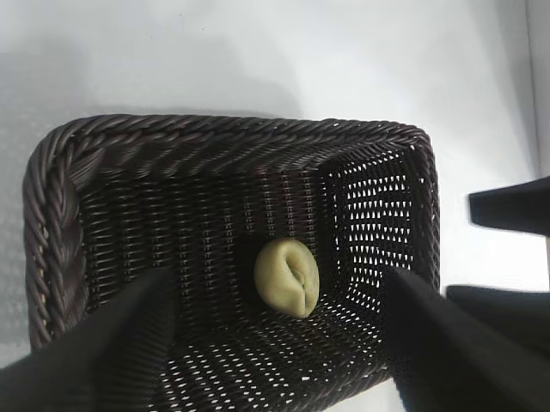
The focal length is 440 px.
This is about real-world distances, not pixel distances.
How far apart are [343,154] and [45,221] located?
0.753ft

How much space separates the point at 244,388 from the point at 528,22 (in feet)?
2.091

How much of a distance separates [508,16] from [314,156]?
1.456 feet

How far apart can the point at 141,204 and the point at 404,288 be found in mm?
252

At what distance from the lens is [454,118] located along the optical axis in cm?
54.3

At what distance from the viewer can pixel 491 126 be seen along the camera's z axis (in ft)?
1.935

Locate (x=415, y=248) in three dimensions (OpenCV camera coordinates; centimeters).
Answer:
(10.6, 4.3, 34.9)

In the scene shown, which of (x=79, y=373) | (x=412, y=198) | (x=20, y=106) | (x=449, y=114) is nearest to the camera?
(x=79, y=373)

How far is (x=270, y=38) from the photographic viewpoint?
0.391m

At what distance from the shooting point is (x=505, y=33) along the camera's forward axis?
1.986ft

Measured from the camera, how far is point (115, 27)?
31.6cm

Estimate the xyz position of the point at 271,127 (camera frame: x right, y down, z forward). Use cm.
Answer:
(-0.6, -4.0, 26.4)

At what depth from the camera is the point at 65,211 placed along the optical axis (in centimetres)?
21.4

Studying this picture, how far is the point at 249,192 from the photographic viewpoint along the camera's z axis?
368mm

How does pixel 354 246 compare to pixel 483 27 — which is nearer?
pixel 354 246

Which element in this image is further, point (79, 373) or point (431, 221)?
point (431, 221)

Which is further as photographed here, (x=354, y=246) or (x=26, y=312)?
(x=354, y=246)

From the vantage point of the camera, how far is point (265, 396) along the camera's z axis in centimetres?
28.0

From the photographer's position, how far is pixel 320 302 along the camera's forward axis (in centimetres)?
39.7

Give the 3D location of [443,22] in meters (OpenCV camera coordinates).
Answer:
(0.193, -0.204, 0.529)

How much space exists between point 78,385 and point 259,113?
33.1 cm

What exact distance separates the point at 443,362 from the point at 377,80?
1.372 feet

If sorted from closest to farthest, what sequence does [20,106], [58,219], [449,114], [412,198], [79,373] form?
[79,373] → [58,219] → [20,106] → [412,198] → [449,114]
